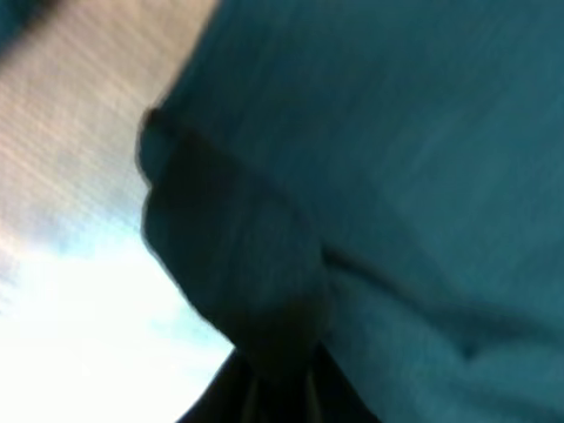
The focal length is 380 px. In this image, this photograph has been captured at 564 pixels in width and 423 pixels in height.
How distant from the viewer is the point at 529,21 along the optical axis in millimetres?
133

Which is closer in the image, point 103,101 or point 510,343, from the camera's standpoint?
point 103,101

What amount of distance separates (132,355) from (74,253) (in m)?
0.049

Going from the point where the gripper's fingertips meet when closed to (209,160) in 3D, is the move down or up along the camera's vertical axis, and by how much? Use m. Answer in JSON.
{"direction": "up", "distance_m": 0.053}

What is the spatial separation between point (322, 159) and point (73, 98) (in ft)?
0.299

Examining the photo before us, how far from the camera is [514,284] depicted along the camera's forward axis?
0.157 metres

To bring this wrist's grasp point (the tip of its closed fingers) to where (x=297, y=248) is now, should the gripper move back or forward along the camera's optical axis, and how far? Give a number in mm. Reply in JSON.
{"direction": "forward", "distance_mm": 55}

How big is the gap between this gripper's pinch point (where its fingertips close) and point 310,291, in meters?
0.059

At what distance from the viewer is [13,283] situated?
14.9 cm

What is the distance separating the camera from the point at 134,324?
15.6 centimetres

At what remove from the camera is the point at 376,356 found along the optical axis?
0.161 meters

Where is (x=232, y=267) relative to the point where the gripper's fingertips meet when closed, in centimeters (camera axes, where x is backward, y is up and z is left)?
(-5.0, 1.3, 1.9)

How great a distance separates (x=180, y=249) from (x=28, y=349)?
0.079m

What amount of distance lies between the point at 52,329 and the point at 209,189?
8.8cm

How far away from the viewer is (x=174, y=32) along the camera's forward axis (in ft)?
0.425

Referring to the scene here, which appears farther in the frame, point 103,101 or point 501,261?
point 501,261

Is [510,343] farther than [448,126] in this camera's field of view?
Yes

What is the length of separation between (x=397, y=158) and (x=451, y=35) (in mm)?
46

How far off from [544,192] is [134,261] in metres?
0.164

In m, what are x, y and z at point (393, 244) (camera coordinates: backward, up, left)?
(-0.153, -0.013, -0.044)

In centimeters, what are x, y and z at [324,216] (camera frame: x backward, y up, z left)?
(-14.9, -0.2, -1.7)

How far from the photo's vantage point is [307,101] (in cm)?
13.8

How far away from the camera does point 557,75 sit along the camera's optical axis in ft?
0.454

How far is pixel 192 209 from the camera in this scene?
14.3cm

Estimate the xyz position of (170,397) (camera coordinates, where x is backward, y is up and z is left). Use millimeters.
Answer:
(-165, -81, 48)
